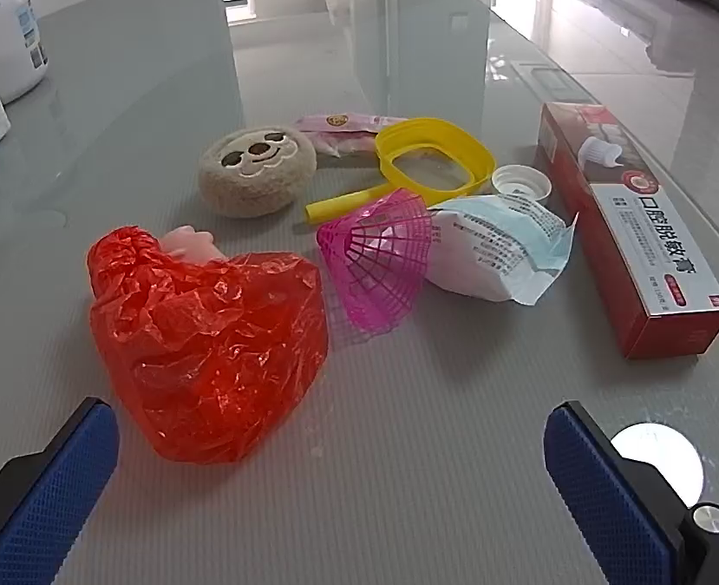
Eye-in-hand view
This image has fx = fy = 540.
### How far is the spot at [486, 364] located from the spot at [424, 352]?
[1] 6 cm
[2] 1 cm
[3] 3 cm
[4] 2 cm
[3] 3 cm

### I'm checking: the spot at [126, 440] further than 40 cm from the camera?
[1] No
[2] Yes
[1] No

### What's the depth of the spot at [486, 364] in this frame?
[1] 167 cm
[2] 90 cm
[3] 48 cm
[4] 26 cm
[4] 26 cm

### Is the spot at [605, 175] at a shallower depth than the spot at [126, 279]?
[1] Yes
[2] No
[2] No

### Need depth of the spot at [489, 489] from the camera.
[1] 40 cm
[2] 145 cm
[3] 76 cm
[4] 21 cm
[4] 21 cm

### The spot at [258, 331] and the spot at [424, 352]: how much farther off is the second one?
[1] 12 cm
[2] 4 cm
[3] 21 cm
[4] 6 cm
[4] 6 cm

